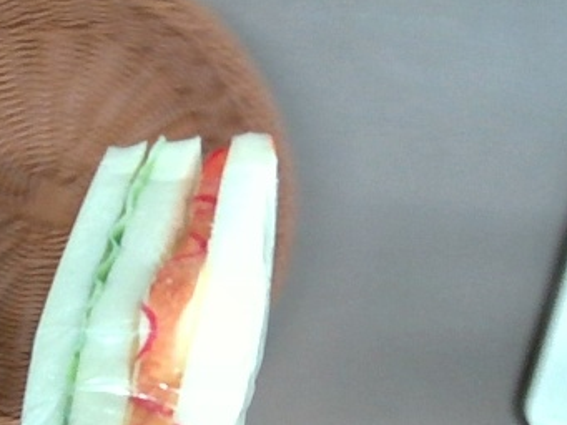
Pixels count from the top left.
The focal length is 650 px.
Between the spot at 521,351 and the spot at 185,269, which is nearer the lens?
Of the two, the spot at 185,269 and the spot at 521,351, the one nearest the camera is the spot at 185,269.
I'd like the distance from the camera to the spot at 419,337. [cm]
The spot at 419,337 appears at a camera distance of 48.4 centimeters.
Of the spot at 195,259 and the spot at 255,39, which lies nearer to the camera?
Between the spot at 255,39 and the spot at 195,259, the nearer to the camera turns out to be the spot at 195,259.
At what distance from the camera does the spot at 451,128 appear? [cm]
The camera is separated from the spot at 451,128 by 45.8 centimeters.
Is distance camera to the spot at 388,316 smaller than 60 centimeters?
yep
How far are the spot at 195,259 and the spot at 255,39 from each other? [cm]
The spot at 195,259 and the spot at 255,39 are 30.4 centimeters apart.
